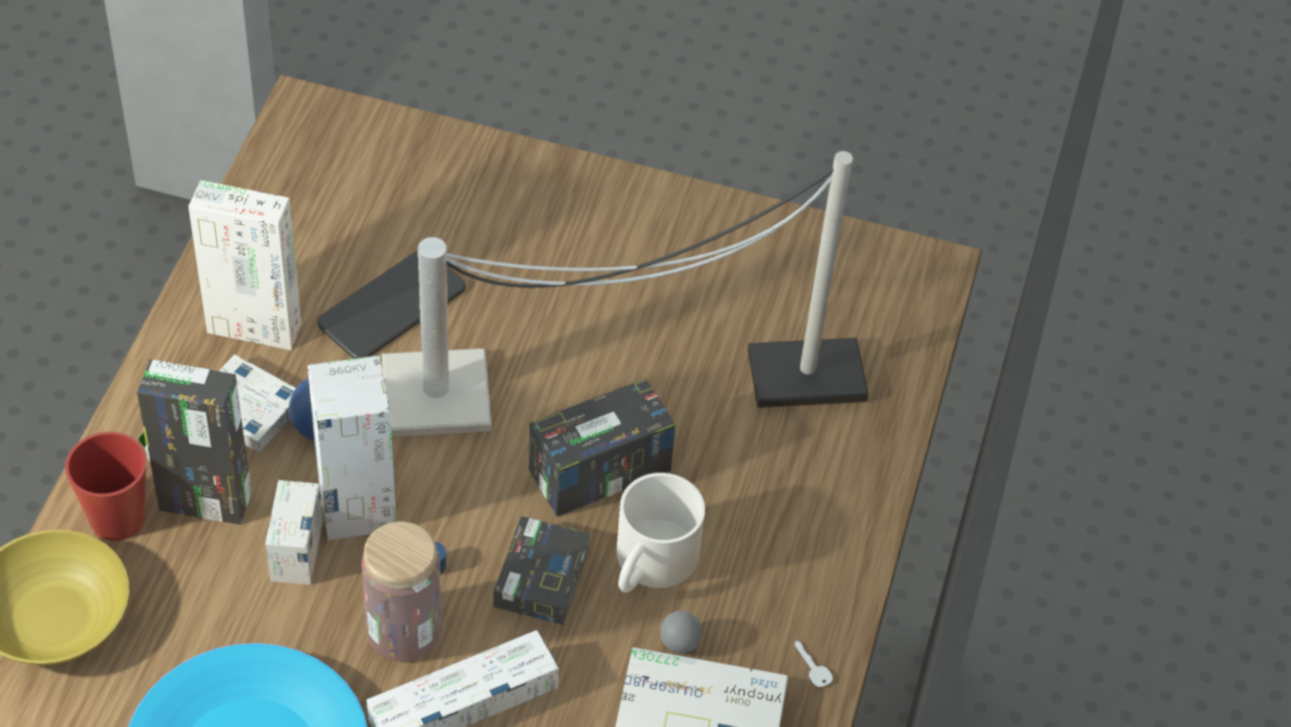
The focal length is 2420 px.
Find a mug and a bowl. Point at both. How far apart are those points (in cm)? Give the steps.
Mug: pixel (659, 531), depth ~ 238.3 cm
Bowl: pixel (58, 596), depth ~ 230.2 cm
Gap across the image ~ 57.6 cm
Depth gap = 238.3 - 230.2 = 8.1 cm
Straight-line distance = sqrt(gap across the image**2 + depth gap**2) = sqrt(57.6**2 + 8.1**2) = 58.2 cm
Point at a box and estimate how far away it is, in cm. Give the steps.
Position in the image: (600, 446)
Opposite edges: (531, 474), (671, 418)
Apparent span = sqrt((671 - 531)**2 + (474 - 418)**2) = 151 px
Real span ~ 15.0 cm
Distance = focal length * real span / apparent span = 2420 * 15.0 / 151 = 240.4 cm
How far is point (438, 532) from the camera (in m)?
2.37
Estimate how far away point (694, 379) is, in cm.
250.7
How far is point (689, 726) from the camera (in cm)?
223.1
